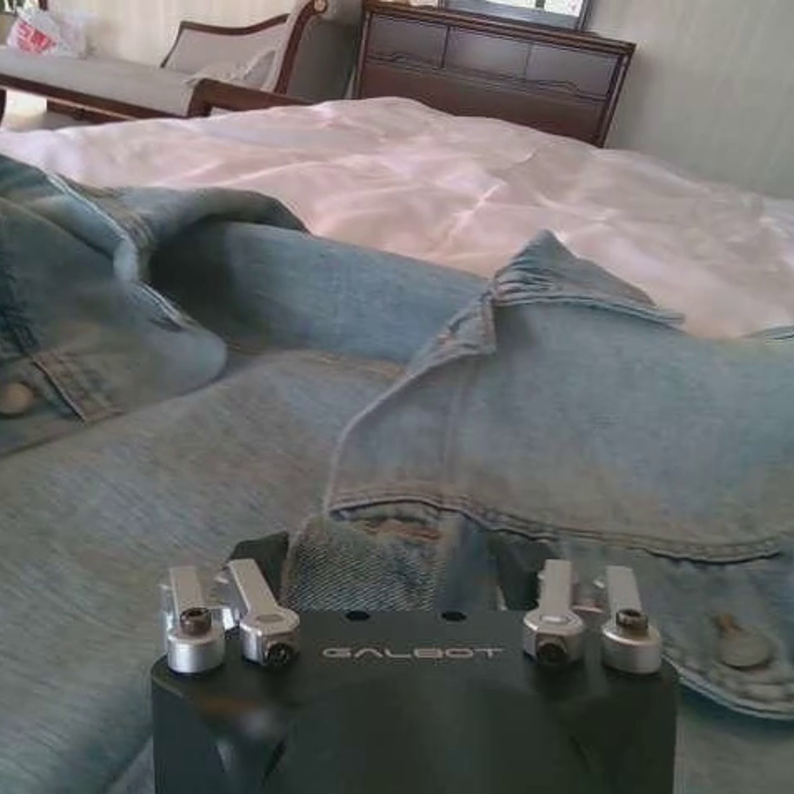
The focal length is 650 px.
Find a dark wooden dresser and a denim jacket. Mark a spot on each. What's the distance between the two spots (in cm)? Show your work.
Dark wooden dresser: at (460, 62), depth ~ 272.2 cm
Denim jacket: at (97, 387), depth ~ 29.4 cm
Gap in the image plane ~ 153.0 cm
Depth gap = 272.2 - 29.4 = 242.8 cm
Straight-line distance = sqrt(gap in the image plane**2 + depth gap**2) = sqrt(153.0**2 + 242.8**2) = 287.0 cm
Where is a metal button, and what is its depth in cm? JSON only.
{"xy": [12, 398], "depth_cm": 27.5}
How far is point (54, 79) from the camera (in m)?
3.11
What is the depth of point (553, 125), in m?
2.70
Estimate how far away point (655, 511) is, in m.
0.26
